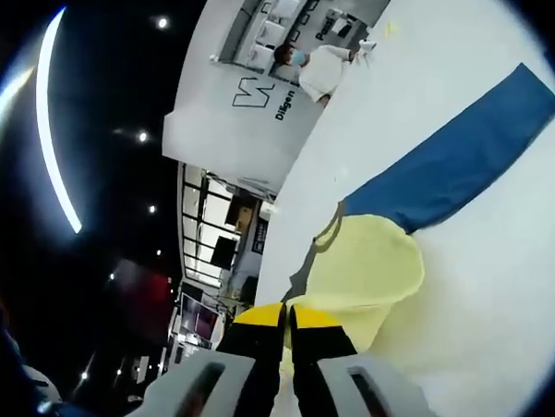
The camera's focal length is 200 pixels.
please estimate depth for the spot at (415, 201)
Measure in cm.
Around 21.6 cm

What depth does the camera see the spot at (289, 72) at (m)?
Around 2.056 m

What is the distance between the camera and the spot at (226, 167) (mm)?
Around 2949 mm

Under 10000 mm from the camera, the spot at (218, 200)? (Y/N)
Y

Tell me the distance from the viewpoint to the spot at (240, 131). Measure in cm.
Around 266.8 cm

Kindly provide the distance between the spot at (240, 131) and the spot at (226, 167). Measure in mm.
Around 614 mm

